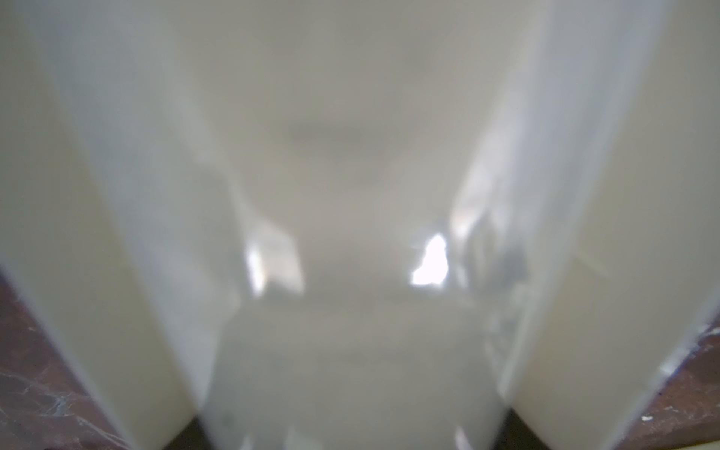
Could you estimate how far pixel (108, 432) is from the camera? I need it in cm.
19.0 cm.

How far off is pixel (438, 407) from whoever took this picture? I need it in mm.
72 mm.

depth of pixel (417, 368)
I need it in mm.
79 mm.

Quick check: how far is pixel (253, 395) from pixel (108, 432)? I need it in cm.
19.2 cm.

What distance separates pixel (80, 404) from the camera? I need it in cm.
17.4 cm.

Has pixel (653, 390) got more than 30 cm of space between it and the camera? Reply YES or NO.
NO.

